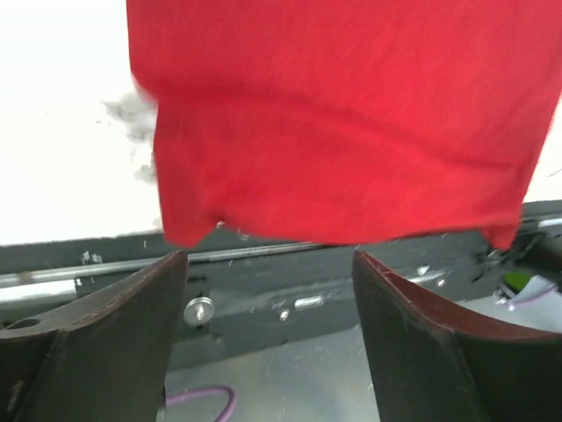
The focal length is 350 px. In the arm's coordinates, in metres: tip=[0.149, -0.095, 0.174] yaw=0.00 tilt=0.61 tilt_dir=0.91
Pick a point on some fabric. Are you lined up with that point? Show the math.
Fabric: at (327, 120)
Where the gripper would land if it went straight down: (200, 168)
Gap right in the image ≈ 0.118 m
Gap up in the image ≈ 0.030 m
Image right, in the arm's axes = (cos(yaw), sin(yaw)) = (cos(0.00), sin(0.00)) = (1.000, 0.000)
Image up, in the arm's axes = (-sin(yaw), cos(yaw)) = (0.000, 1.000)
Move = gap right * image right + gap up * image up = 0.118 * (1.000, 0.000) + 0.030 * (0.000, 1.000) = (0.118, 0.030) m
Target = tip + move = (0.149, -0.095) + (0.118, 0.030) = (0.267, -0.065) m
Length of the move = sqrt(0.118^2 + 0.030^2) = 0.122 m
Lined up (within 0.02 m)? 0.122 >= 0.02, so no
